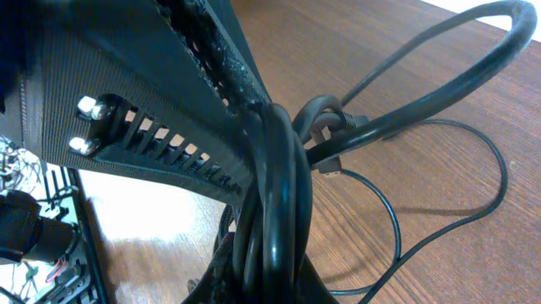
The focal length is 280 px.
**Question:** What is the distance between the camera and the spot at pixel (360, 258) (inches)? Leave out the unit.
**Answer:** 13.4

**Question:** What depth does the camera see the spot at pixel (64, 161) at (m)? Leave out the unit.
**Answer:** 0.081

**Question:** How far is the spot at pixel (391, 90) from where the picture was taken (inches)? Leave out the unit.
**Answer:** 17.4

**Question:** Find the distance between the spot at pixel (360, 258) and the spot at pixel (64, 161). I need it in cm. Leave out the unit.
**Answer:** 33.9

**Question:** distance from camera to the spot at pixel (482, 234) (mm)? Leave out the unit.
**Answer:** 314

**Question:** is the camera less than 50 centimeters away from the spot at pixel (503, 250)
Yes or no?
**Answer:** Yes

